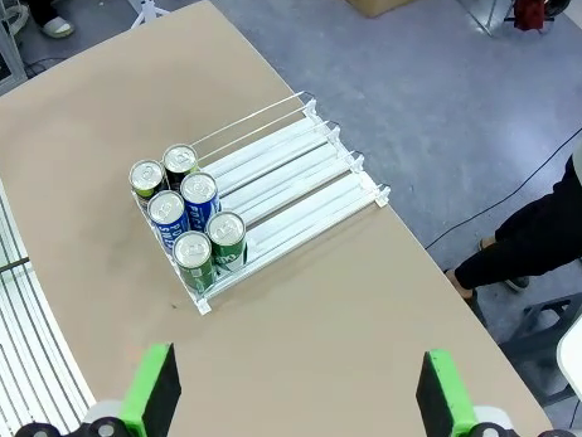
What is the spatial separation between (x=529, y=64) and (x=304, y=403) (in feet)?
8.117

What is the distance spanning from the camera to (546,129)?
2113 mm

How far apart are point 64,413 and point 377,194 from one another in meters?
0.710

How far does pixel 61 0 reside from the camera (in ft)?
7.227

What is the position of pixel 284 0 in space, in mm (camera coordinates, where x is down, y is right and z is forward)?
(-1185, -38, 2276)

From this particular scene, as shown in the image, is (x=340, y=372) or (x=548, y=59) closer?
(x=340, y=372)

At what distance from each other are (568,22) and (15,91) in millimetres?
3314

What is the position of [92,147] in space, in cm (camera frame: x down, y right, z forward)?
(-13.7, -38.0, 80.7)

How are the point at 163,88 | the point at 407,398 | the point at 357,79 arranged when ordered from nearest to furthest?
1. the point at 407,398
2. the point at 163,88
3. the point at 357,79

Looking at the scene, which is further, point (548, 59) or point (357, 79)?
point (548, 59)

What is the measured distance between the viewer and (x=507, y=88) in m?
2.204

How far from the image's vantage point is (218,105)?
34.11 inches

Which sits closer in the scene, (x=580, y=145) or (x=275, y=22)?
(x=580, y=145)

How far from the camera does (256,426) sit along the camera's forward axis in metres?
0.628

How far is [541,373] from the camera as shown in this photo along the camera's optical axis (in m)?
1.578

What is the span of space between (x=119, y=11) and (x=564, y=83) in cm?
258.9

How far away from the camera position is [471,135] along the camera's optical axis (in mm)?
2037

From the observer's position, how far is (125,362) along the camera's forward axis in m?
0.652

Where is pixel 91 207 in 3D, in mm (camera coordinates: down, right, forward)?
(-22, -355, 756)

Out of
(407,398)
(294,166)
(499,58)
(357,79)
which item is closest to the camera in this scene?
(407,398)

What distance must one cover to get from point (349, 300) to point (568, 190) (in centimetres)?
66.8

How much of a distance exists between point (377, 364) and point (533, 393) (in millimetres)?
1281

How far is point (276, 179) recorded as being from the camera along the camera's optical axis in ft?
2.623
